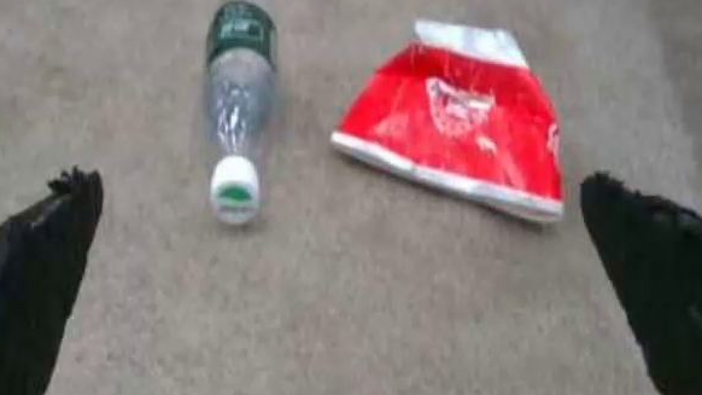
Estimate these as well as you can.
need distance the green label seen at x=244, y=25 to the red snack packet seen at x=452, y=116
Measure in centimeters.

15.9 cm

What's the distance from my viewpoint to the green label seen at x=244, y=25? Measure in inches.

17.0 in

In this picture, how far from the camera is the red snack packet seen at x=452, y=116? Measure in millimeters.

418 mm

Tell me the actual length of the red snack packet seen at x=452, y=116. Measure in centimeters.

13.7 cm

